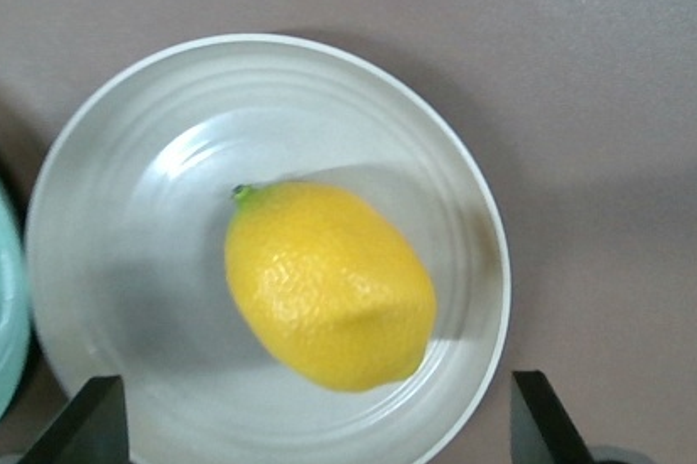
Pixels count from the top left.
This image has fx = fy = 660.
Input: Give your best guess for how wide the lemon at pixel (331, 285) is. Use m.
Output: Looks like 0.071 meters.
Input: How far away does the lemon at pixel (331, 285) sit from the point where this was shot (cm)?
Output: Maybe 21.1 centimeters.
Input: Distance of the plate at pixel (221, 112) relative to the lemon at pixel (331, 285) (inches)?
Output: roughly 3.7 inches
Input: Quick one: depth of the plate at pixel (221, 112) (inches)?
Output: Depth: 10.5 inches.
